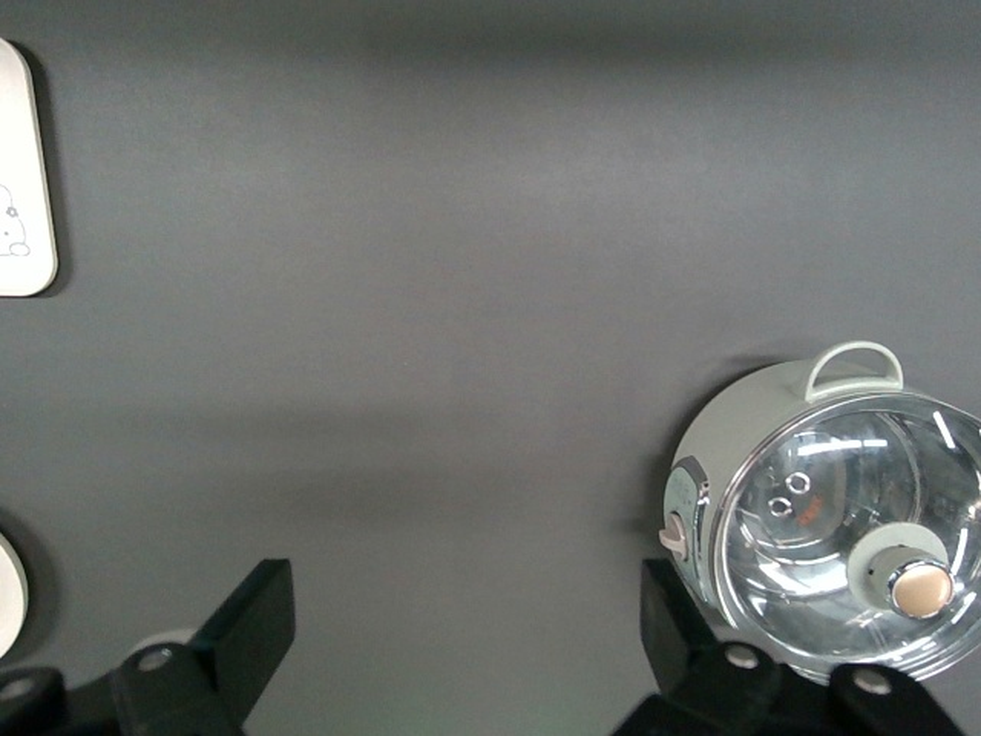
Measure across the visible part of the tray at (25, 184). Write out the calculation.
Physical span ≈ 19.8 cm
Opposite edges: (29, 68), (29, 296)
Apparent span = 296 - 68 = 228 px
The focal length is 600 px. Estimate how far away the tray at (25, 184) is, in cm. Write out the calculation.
Distance = focal length * physical span / apparent span = 600 * 19.8 / 228 = 52.1 cm
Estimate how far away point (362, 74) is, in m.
0.513
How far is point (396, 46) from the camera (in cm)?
50.8
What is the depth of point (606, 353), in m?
0.558
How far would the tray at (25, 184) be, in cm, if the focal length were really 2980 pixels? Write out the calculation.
Distance = focal length * physical span / apparent span = 2980 * 19.8 / 228 = 258.8 cm
